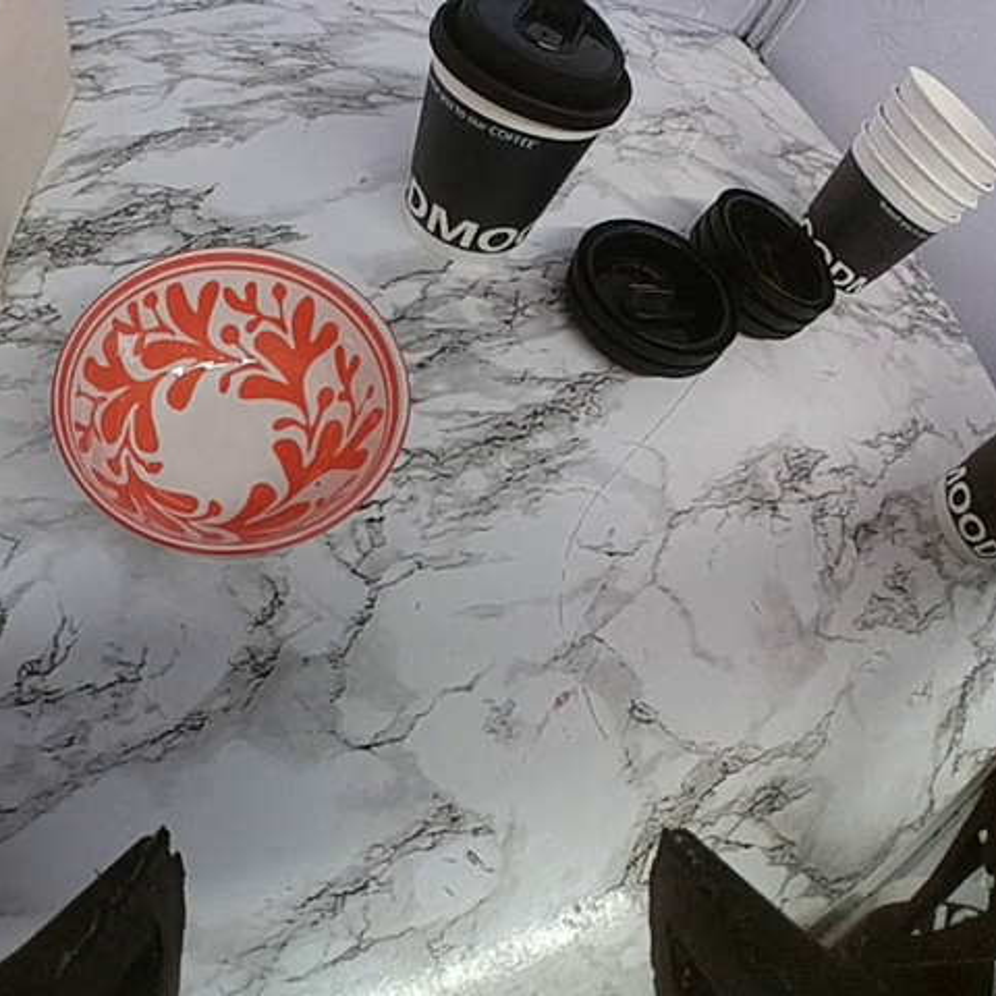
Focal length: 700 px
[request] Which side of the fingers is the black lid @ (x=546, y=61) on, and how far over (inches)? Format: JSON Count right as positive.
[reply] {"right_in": 2.0}
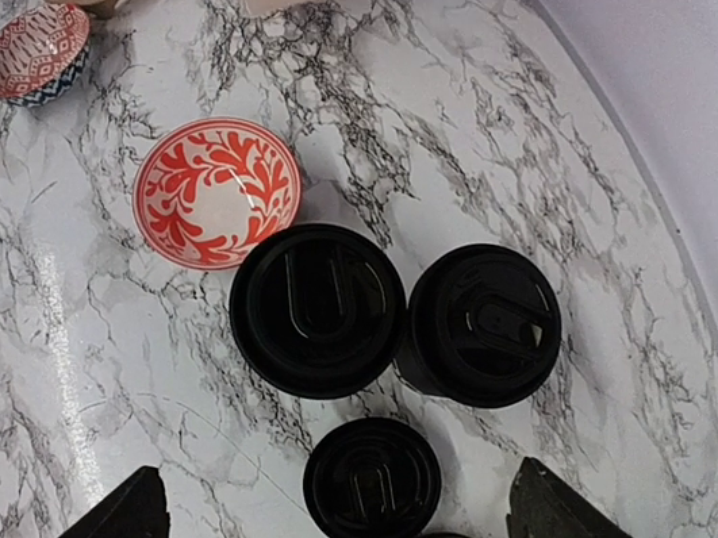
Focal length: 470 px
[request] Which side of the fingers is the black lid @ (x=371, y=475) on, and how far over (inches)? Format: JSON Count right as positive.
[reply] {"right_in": 0.9}
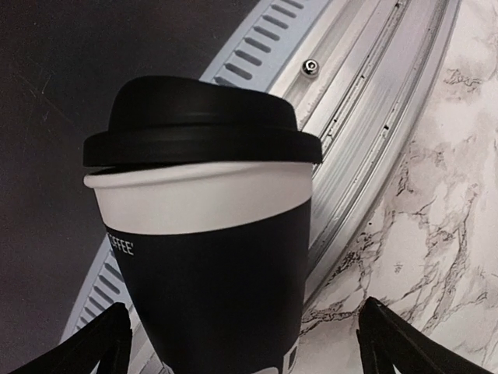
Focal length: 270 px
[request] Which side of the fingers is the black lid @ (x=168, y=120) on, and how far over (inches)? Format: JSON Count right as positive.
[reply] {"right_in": -0.7}
